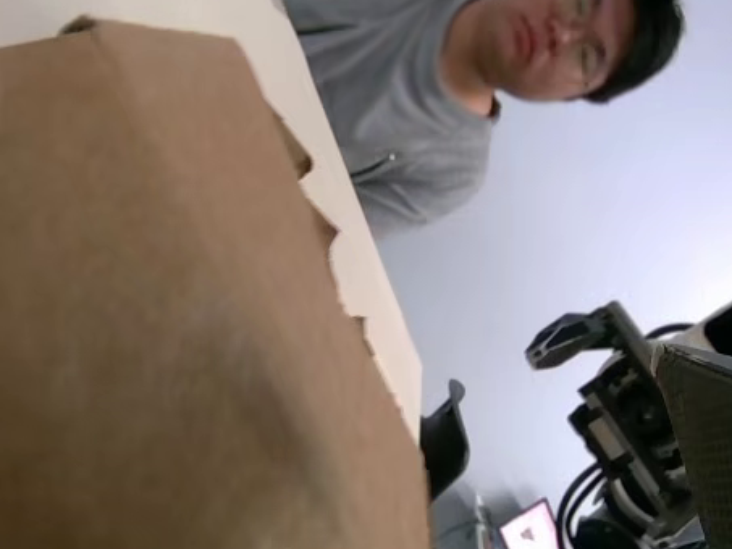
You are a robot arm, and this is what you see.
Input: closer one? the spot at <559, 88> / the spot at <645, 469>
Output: spot at <645, 469>
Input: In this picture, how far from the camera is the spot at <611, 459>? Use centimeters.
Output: 27.6
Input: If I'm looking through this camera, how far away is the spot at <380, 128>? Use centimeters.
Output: 89.7
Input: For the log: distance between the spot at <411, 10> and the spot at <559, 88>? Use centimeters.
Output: 22.9
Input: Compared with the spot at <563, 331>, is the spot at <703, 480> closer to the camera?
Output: yes
